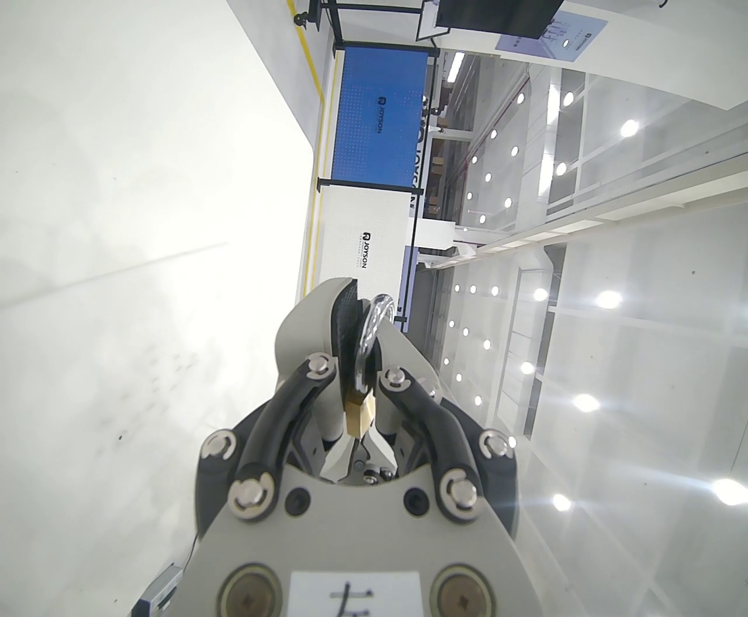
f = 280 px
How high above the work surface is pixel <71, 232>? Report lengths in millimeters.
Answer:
0
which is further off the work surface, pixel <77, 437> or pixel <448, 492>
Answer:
pixel <448, 492>
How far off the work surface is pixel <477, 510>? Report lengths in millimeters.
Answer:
210
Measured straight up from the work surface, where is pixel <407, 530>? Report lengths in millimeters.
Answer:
196
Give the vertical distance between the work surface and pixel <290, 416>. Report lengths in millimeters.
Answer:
164
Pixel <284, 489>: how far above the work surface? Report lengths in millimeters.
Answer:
168
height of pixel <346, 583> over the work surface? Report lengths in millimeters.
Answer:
185
